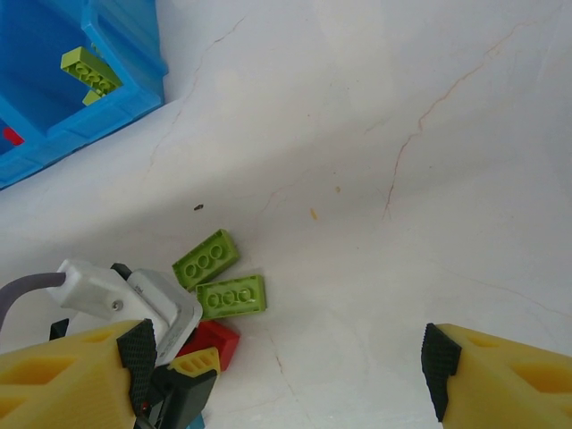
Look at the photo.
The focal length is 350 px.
Input: Find the long lime green brick @ (215, 254) in the image. Is the lime green lego @ (80, 63) to the right or left of it?
Output: Left
Input: To move away from the lime green lego @ (80, 63), should the gripper go up or down in the image?
Output: Down
Input: With the long lime green brick @ (215, 254) as the reference, is the lime green lego @ (80, 63) down or up on screen?
Output: Up
Input: Will moving the gripper forward by 30 centimeters overshoot the lime green lego @ (80, 63) at the fingertips? (yes/no)
Output: No
